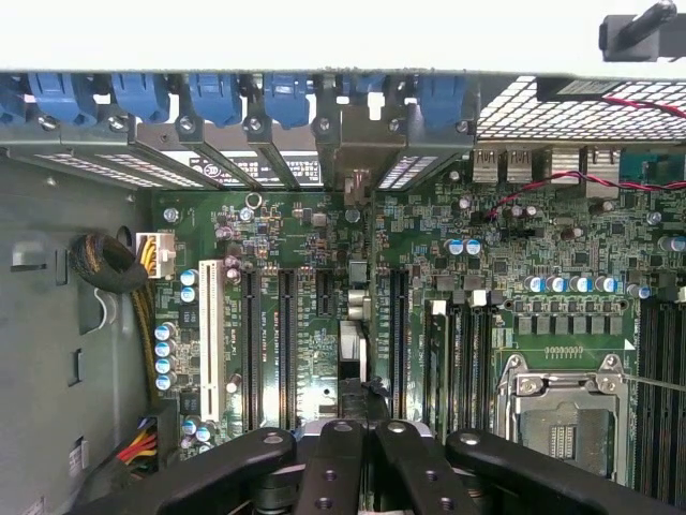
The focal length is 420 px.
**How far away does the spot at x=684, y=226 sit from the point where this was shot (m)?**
0.237 metres or so.

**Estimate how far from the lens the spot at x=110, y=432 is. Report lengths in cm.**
I'd say 20.2 centimetres.

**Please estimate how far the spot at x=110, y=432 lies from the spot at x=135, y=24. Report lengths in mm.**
Looks like 190 millimetres.

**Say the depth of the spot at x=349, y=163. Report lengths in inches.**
The spot at x=349, y=163 sits about 6.0 inches away.

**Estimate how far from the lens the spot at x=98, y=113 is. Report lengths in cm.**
12.1 centimetres from the camera.

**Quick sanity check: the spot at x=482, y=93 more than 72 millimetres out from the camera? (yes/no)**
Yes

